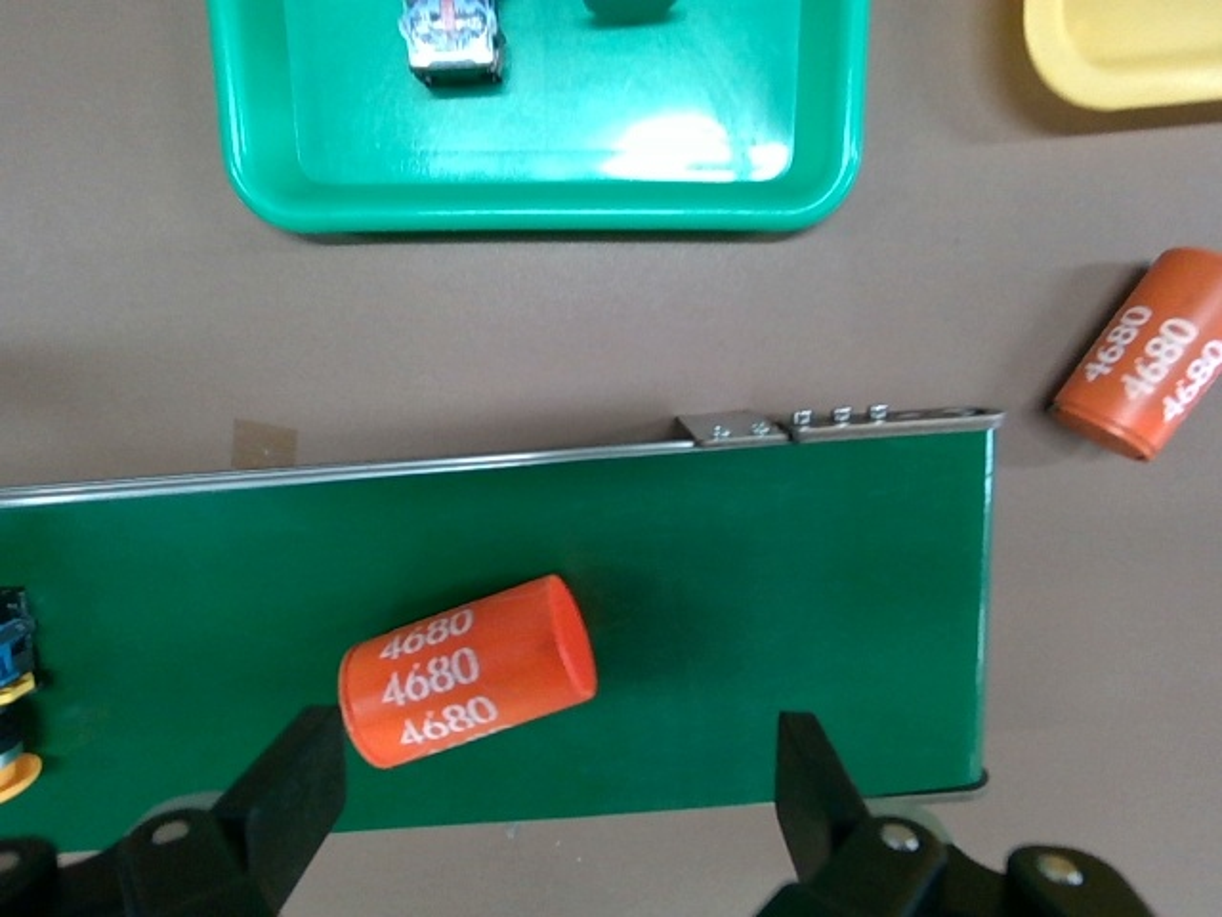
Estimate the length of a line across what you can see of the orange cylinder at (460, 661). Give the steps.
Physical size ≈ 4.3 cm
Endpoints: (444, 614), (485, 735)
Size in pixels = √((485 − 444)² + (735 − 614)²) = 128 px
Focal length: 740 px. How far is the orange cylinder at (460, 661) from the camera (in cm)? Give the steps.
Distance from the camera = focal length × physical size ÷ size in pixels = 740 × 4.3 ÷ 128 = 24.9 cm
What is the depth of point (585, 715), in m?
0.289
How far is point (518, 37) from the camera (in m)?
0.303
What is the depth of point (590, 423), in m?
0.337
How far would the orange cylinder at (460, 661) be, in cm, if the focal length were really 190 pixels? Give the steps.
Distance from the camera = focal length × physical size ÷ size in pixels = 190 × 4.3 ÷ 128 = 6.4 cm
